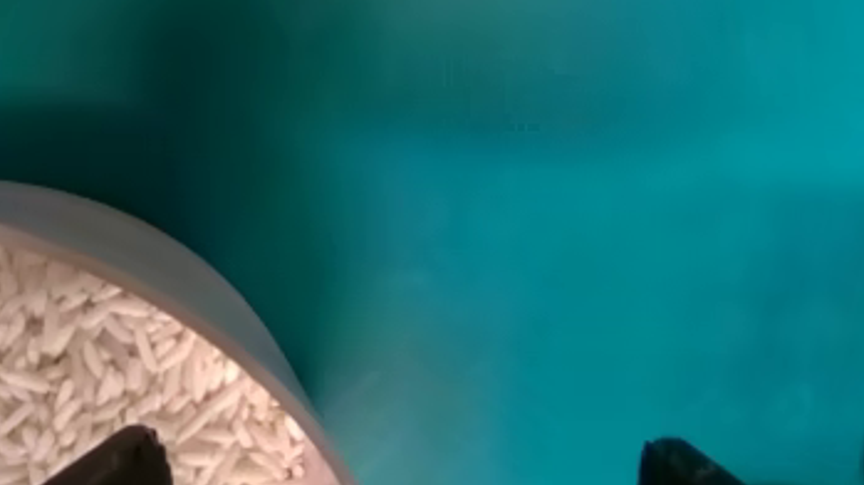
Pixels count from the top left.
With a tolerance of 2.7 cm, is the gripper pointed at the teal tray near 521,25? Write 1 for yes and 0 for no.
0
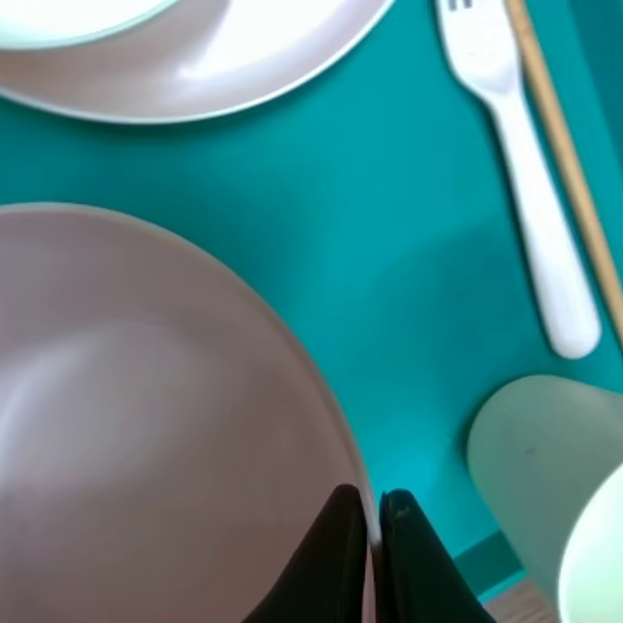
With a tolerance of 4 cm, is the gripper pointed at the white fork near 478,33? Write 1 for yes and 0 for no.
0
